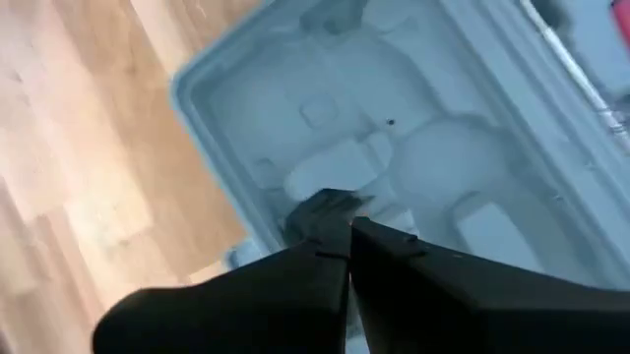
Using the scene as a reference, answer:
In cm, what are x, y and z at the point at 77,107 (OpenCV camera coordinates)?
(-14.1, -4.2, 18.5)

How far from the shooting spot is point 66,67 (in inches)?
7.30

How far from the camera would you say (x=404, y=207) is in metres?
0.144

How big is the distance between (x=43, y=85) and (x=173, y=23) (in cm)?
9.3

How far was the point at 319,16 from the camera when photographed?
148 millimetres

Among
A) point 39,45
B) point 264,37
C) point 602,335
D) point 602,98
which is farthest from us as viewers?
point 39,45

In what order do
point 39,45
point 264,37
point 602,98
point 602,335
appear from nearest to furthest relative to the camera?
point 602,335 → point 602,98 → point 264,37 → point 39,45

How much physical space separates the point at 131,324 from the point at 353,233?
6.0 centimetres

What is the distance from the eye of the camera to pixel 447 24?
5.33 inches

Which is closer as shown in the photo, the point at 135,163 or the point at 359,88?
the point at 359,88

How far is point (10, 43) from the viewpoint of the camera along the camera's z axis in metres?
0.192

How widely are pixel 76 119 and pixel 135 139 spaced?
0.042 metres

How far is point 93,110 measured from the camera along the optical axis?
183 mm

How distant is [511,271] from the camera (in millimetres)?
58

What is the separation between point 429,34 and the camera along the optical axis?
0.138m

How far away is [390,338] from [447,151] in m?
0.091

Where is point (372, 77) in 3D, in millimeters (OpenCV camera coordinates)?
(26, -47, 146)

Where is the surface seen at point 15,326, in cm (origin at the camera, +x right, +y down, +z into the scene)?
(-19.5, 9.6, 20.4)

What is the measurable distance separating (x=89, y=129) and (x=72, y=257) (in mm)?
79

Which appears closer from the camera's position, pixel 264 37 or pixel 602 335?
pixel 602 335

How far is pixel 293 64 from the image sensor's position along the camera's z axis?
0.153 meters

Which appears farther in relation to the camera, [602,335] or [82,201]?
[82,201]

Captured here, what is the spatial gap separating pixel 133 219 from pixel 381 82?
0.510 feet
